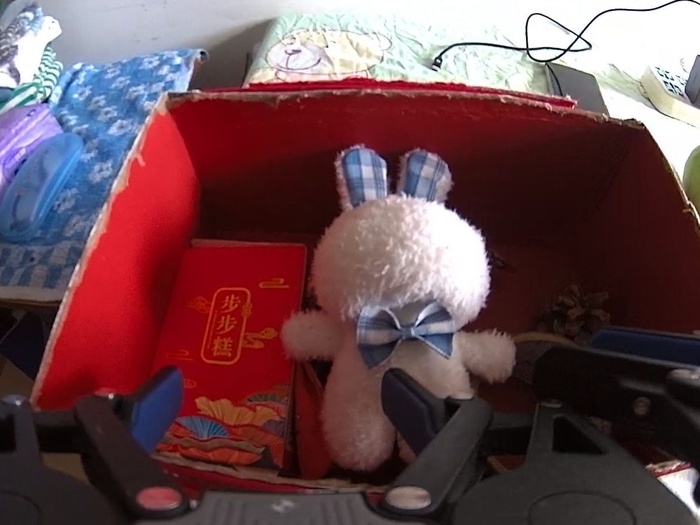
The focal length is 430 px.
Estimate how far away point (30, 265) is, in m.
0.36
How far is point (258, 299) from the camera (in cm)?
23.7
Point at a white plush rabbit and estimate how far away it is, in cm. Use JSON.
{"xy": [401, 269], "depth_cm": 15.7}
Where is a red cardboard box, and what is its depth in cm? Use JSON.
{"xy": [559, 189], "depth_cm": 22.7}
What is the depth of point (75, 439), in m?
0.09
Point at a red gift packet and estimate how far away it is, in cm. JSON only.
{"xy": [233, 299], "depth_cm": 23.9}
